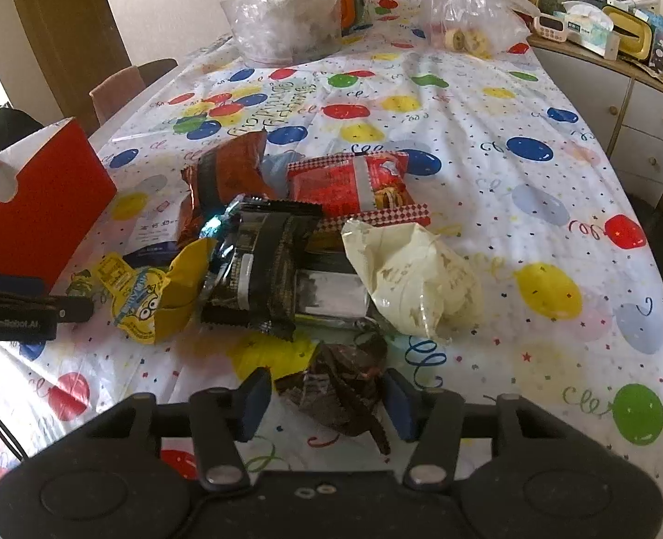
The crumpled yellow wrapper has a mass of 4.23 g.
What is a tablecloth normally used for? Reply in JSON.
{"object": "tablecloth", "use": "covering and protecting a table"}

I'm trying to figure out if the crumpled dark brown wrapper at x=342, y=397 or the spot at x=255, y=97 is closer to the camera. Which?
The crumpled dark brown wrapper at x=342, y=397.

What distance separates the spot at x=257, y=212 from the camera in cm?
Roughly 18.2 cm.

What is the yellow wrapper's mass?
The yellow wrapper has a mass of 4.23 g.

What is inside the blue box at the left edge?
The box there is red, not blue.

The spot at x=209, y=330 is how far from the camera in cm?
Roughly 19.1 cm.

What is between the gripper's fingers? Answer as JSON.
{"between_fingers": "crumpled dark brown wrapper"}

